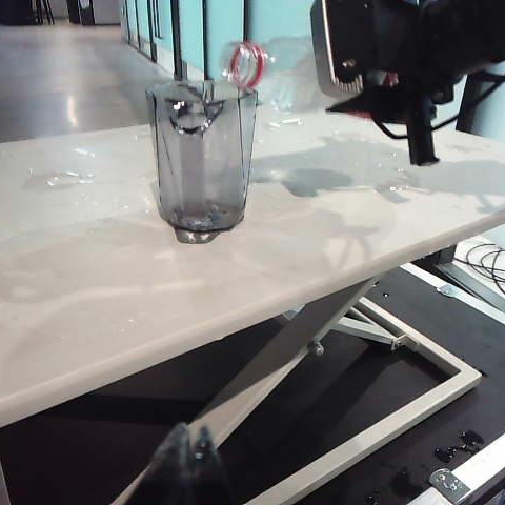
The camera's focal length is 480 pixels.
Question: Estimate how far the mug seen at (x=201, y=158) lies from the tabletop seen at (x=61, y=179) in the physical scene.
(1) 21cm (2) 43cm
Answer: (1)

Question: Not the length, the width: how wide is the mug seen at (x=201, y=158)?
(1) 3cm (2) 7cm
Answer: (2)

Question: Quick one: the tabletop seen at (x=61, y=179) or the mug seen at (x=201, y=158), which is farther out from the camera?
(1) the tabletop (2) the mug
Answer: (1)

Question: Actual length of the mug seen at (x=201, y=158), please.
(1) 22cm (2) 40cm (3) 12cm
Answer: (3)

